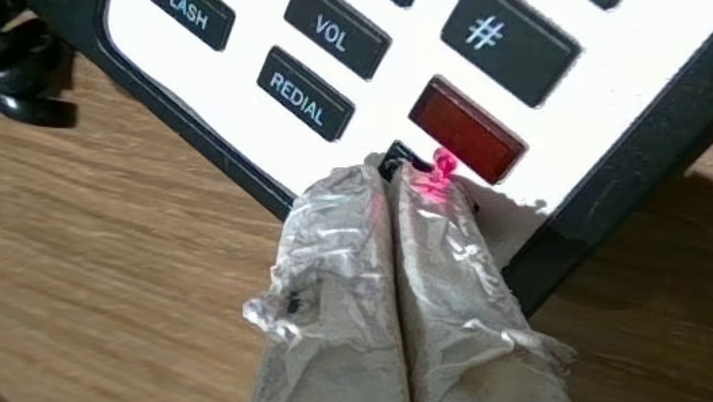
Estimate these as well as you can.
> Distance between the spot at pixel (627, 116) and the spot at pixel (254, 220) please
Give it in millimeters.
About 100mm.
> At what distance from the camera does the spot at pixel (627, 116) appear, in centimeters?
About 9.9cm.
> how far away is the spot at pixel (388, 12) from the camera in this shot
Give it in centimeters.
About 10.5cm.
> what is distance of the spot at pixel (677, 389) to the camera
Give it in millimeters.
About 149mm.
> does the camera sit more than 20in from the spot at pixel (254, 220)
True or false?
False.
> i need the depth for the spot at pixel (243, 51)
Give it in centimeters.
About 12.0cm.
